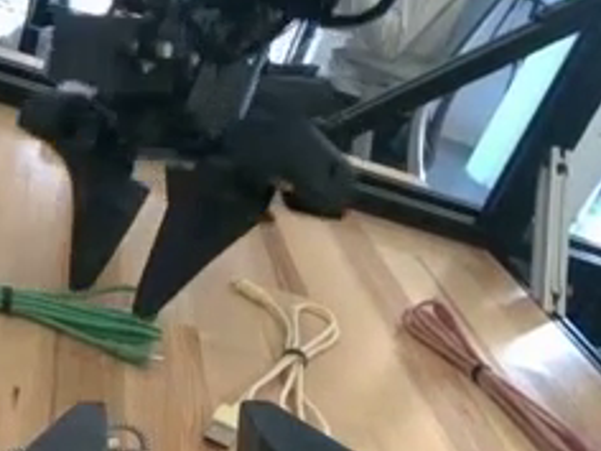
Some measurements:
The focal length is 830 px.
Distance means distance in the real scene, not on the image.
Measured point to point, point (x=64, y=200) and point (x=156, y=279) are 17.7 centimeters apart.
Seen from the camera, point (x=176, y=80) lies at a depth of 37.2 centimeters.
Relative to the camera, point (x=434, y=312) sits at a depth of 59.6 centimeters.
Going straight from point (x=176, y=80) to point (x=362, y=335) covers 23.2 centimeters.
Relative to the camera, point (x=87, y=184) sits at a depth of 42.8 centimeters.
Seen from the camera, of point (x=64, y=200) and point (x=156, y=279) the further one is point (x=64, y=200).
